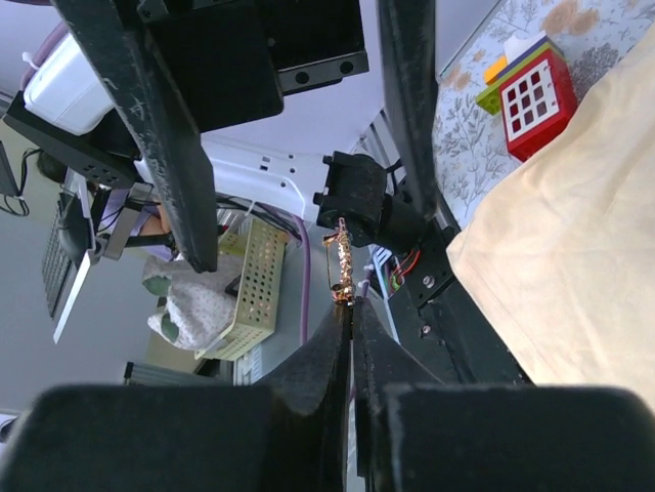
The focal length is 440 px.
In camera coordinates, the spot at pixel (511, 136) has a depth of 433 millimeters.
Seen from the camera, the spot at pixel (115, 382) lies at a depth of 2116 millimeters.
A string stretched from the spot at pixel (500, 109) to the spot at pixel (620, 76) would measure 133 millimeters.
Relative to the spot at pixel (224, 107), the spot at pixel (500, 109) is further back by 302 millimeters.
